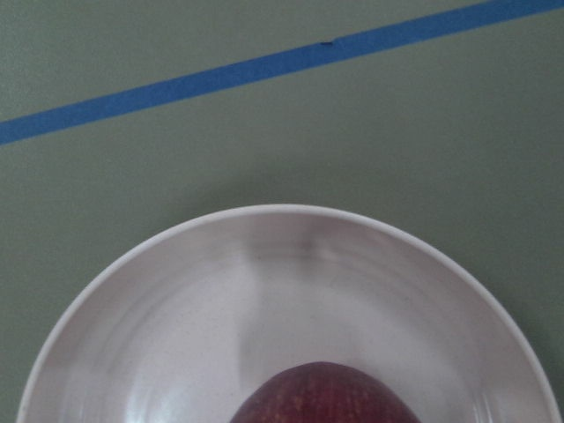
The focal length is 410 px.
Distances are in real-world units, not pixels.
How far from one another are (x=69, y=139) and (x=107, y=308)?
0.08 meters

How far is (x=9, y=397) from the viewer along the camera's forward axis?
17.9cm

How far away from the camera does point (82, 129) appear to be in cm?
17.9

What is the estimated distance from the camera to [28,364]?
0.18 metres

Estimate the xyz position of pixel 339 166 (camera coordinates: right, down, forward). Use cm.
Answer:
(2.4, -2.0, 17.3)

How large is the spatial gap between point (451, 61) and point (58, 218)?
182mm

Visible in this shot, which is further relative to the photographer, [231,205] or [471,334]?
[231,205]

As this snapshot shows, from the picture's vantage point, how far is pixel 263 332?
167 mm

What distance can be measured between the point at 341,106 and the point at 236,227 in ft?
0.23

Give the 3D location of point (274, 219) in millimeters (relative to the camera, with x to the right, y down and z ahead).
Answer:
(-3, 2, 153)

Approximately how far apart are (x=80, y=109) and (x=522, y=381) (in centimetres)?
20.6

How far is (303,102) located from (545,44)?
0.339ft

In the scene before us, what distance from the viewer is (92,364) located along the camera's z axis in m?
0.16

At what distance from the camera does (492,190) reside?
16.9cm

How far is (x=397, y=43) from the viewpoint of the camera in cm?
17.2

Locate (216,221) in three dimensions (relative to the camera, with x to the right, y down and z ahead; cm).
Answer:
(-2.4, 0.3, 15.0)

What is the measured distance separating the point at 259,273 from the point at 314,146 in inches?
2.28

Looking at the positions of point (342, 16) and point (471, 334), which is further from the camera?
point (342, 16)

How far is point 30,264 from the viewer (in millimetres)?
180

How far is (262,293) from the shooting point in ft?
0.55
